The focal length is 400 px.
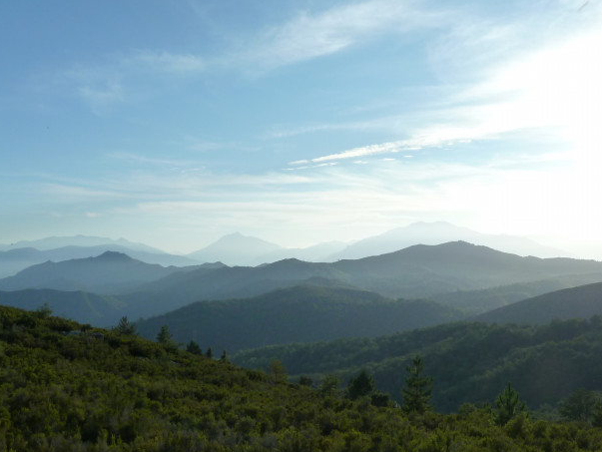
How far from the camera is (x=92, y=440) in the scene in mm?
7977

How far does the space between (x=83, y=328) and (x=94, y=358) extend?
19.4 ft

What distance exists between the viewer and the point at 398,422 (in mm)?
11348

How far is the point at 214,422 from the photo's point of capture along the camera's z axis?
931cm

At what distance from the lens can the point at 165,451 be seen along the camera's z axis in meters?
7.09

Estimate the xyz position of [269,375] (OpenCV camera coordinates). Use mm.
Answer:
(-1844, 8648, 22908)

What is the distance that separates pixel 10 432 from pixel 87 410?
1.84m

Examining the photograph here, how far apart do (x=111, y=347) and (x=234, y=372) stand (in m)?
5.86

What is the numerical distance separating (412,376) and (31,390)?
154 feet

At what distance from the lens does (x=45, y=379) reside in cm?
1147

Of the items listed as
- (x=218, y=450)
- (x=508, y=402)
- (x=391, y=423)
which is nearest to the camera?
(x=218, y=450)

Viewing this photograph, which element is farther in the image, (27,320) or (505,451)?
(27,320)

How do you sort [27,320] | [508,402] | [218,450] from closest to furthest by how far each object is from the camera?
[218,450] → [27,320] → [508,402]

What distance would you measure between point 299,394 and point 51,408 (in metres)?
10.6

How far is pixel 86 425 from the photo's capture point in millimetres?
8336

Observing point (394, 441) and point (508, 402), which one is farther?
point (508, 402)

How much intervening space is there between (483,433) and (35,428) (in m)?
10.6

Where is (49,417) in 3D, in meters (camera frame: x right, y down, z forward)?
(-5.21, 3.99, 8.21)

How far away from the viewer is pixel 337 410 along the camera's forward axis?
44.8ft

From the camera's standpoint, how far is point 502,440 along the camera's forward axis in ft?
30.1

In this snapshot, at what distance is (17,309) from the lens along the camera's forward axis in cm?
2101

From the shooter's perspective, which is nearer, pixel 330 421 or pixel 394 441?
pixel 394 441

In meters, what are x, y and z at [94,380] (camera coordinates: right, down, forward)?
(-6.32, 4.76, 12.15)
